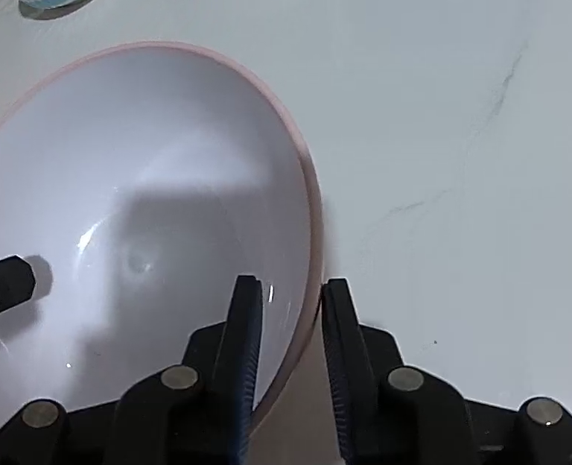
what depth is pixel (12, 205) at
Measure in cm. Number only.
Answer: 16.7
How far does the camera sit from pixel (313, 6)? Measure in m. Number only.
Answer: 0.243
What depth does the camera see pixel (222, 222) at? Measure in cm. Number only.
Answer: 18.4
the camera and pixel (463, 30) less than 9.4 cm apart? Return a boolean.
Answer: false
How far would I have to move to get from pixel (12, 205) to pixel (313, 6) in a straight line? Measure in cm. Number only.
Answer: 19.5
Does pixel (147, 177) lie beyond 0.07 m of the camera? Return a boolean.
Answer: true
